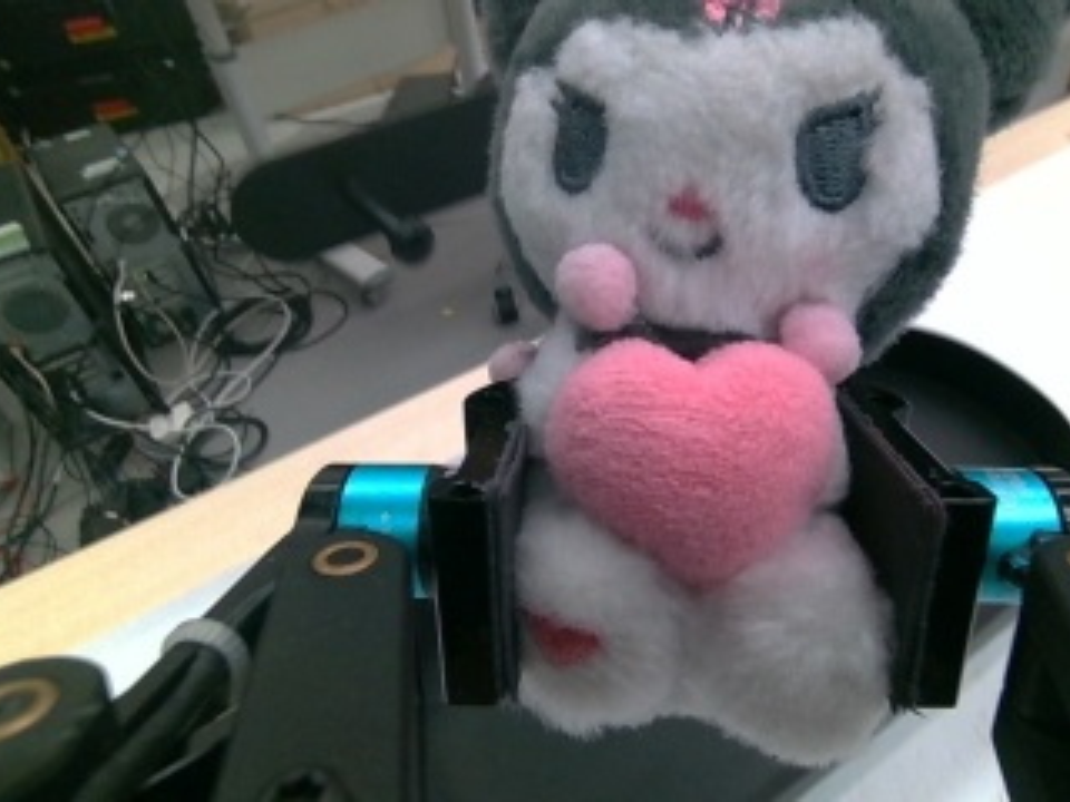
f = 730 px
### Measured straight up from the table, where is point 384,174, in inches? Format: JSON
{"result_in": 7.7}

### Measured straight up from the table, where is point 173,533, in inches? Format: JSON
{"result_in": 0.0}

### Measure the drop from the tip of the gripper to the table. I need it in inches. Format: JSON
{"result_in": 7.2}

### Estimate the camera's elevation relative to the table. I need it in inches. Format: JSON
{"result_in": 10.6}

